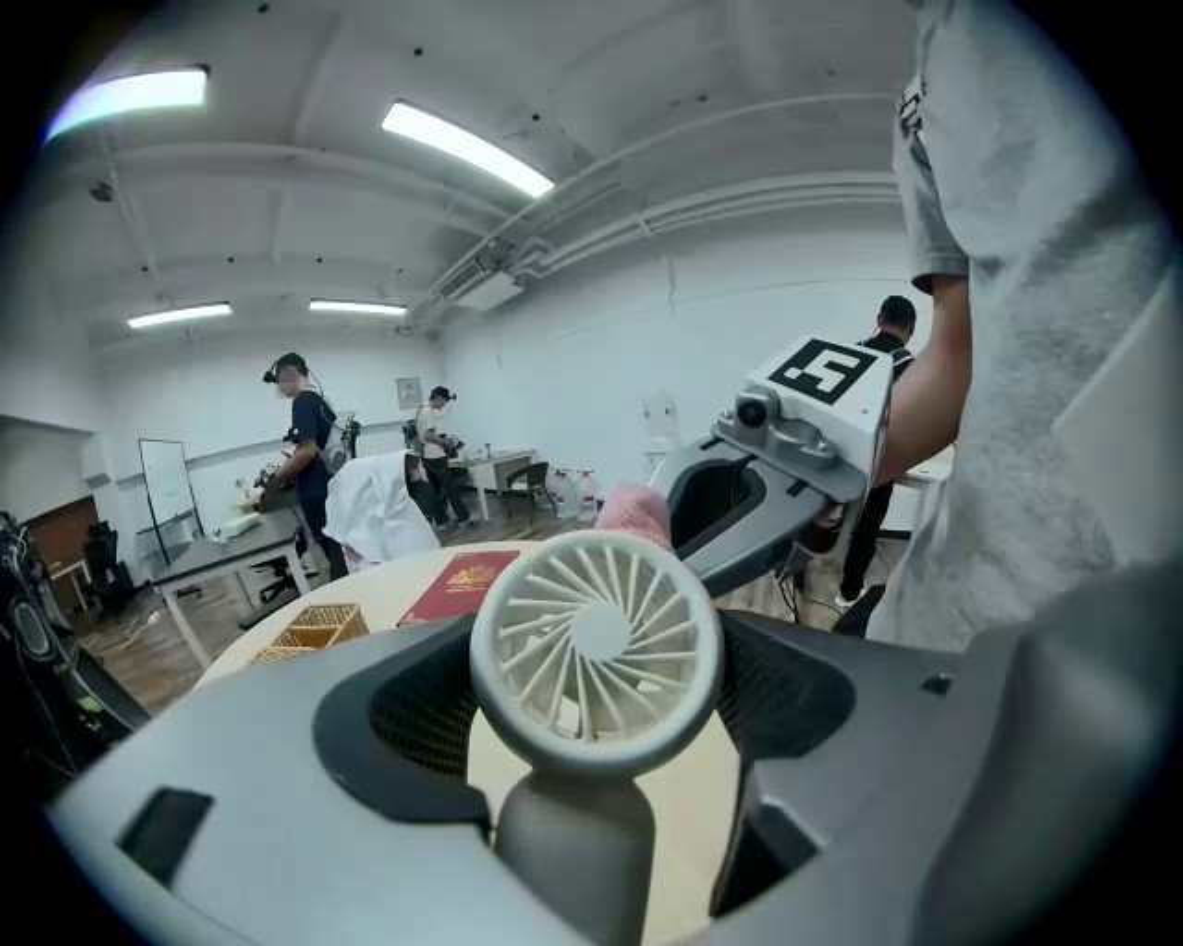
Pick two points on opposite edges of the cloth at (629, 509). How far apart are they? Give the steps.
Actual span ≈ 2.8 cm
Edges: (605, 502), (669, 521)
Span in the image = √((669 − 605)² + (521 − 502)²) = 67 px
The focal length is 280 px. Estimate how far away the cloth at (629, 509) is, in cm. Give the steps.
Distance from the camera = focal length × actual span ÷ span in the image = 280 × 2.8 ÷ 67 = 11.7 cm
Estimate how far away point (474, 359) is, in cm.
420.0
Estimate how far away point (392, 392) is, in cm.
397.2
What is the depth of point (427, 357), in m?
4.424
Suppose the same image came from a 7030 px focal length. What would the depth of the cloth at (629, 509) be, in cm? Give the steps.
Distance from the camera = focal length × actual span ÷ span in the image = 7030 × 2.8 ÷ 67 = 293.8 cm
